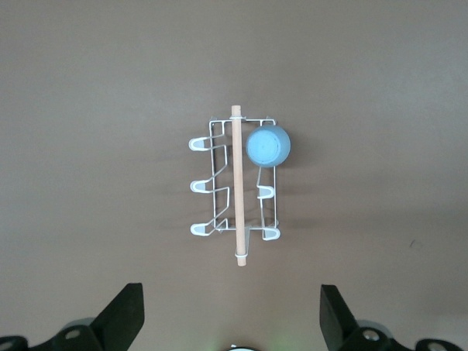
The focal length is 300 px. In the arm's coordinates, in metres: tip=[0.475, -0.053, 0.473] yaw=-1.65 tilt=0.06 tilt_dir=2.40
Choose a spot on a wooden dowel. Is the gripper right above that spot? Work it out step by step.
Wooden dowel: pixel (239, 186)
Spot straight below the gripper: (254, 187)
Error right in the picture ≈ -0.017 m
Error up in the picture ≈ 0.026 m
Picture right, in the arm's axes = (cos(yaw), sin(yaw)) = (cos(-1.65), sin(-1.65)) = (-0.079, -0.997)
Picture up, in the arm's axes = (-sin(yaw), cos(yaw)) = (0.997, -0.079)
Move = error right · picture right + error up · picture up = -0.017 · (-0.079, -0.997) + 0.026 · (0.997, -0.079) = (0.027, 0.015) m
Goal = tip + move = (0.475, -0.053) + (0.027, 0.015) = (0.502, -0.038) m
Length of the move = √(0.027² + 0.015²) = 0.031 m
Lined up (within 0.02 m)? 0.031 ≥ 0.02, so no
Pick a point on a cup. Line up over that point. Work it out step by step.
Cup: pixel (267, 146)
Spot straight below the gripper: (254, 187)
Error right in the picture ≈ 0.026 m
Error up in the picture ≈ 0.086 m
Picture right, in the arm's axes = (cos(yaw), sin(yaw)) = (cos(-1.65), sin(-1.65)) = (-0.079, -0.997)
Picture up, in the arm's axes = (-sin(yaw), cos(yaw)) = (0.997, -0.079)
Move = error right · picture right + error up · picture up = 0.026 · (-0.079, -0.997) + 0.086 · (0.997, -0.079) = (0.084, -0.033) m
Goal = tip + move = (0.475, -0.053) + (0.084, -0.033) = (0.559, -0.086) m
Length of the move = √(0.084² + (-0.033)²) = 0.090 m
Lined up to begin with (within 0.02 m)? 0.090 ≥ 0.02, so no
